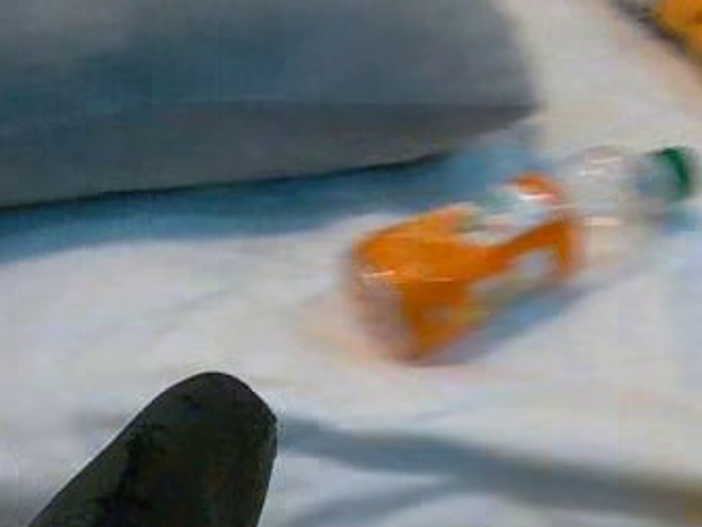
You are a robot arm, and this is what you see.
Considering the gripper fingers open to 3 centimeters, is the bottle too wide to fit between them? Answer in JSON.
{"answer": true}

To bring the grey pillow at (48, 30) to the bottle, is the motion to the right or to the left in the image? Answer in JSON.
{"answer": "right"}

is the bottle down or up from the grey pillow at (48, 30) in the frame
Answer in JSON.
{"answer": "down"}

